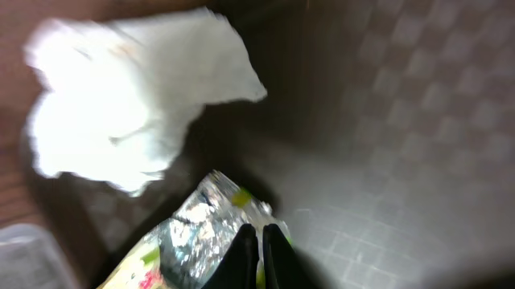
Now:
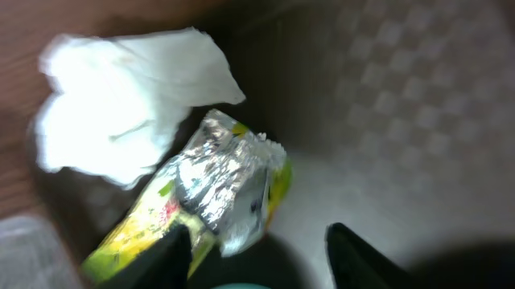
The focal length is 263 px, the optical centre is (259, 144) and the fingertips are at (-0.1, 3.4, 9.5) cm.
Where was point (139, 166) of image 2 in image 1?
[145, 172]
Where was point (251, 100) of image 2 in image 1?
[272, 95]
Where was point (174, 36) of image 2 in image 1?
[183, 20]
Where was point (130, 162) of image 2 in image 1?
[135, 167]
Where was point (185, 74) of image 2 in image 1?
[196, 66]
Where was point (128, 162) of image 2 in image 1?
[132, 167]
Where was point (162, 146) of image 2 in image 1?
[170, 150]
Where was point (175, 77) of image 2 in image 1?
[184, 70]
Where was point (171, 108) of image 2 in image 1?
[180, 107]
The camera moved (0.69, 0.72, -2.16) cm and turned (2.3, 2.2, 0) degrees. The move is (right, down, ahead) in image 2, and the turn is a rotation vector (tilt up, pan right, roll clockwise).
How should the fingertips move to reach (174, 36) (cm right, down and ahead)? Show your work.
Same point in image 1: (183, 20)
Lens distortion: small
Without the rotation = (183, 20) rotated by (-2.3, -2.2, 0) degrees = (173, 31)
Shift in y = 31 − 36 = -5 px, too small to triangulate
Depth ≈ 12.6 cm
Right of the camera = (x − centre x) × depth / focal length = (174 − 259) × 12.6 / 263 = -4.1 cm
Down from the camera = (y − centre y) × depth / focal length = (36 − 144) × 12.6 / 263 = -5.2 cm
From the fingertips = (right, down, depth) − fingertips = (-4.1, -5.2, 12.6) − (-0.1, 3.4, 9.5) = (-4.0, -8.6, 3.1) cm
Between the fingers? no
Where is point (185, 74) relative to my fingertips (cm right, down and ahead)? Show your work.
Same point in image 1: (196, 66)
Lens distortion: small
Without the rotation = (196, 66) rotated by (-2.3, -2.2, 0) degrees = (186, 77)
Shift in y = 77 − 74 = 3 px, too small to triangulate
Depth ≈ 13.5 cm
Right of the camera = (x − centre x) × depth / focal length = (185 − 259) × 13.5 / 263 = -3.8 cm
Down from the camera = (y − centre y) × depth / focal length = (74 − 144) × 13.5 / 263 = -3.6 cm
From the fingertips = (right, down, depth) − fingertips = (-3.8, -3.6, 13.5) − (-0.1, 3.4, 9.5) = (-3.7, -7.0, 4.0) cm
Between the fingers? no
